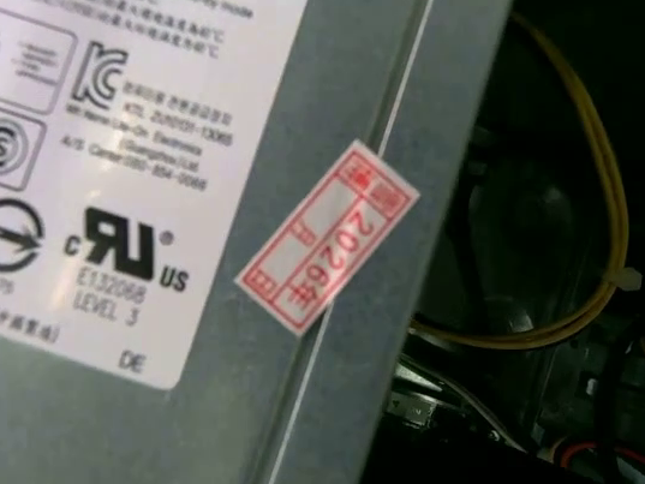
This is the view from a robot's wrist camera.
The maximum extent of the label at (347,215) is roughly 0.015 metres.
